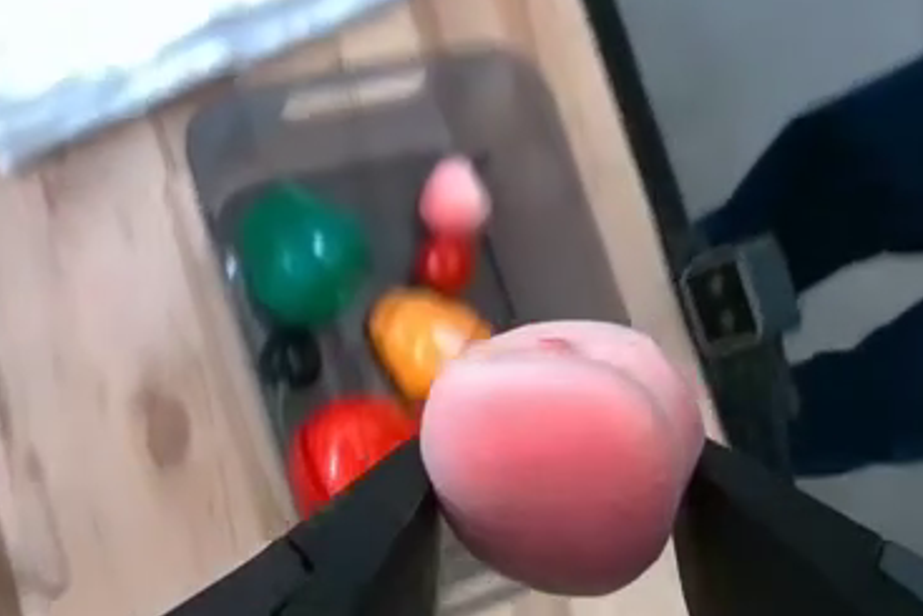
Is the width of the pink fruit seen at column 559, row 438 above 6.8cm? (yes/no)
no

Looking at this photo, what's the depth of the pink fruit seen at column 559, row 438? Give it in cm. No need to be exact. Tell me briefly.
8cm from the camera.

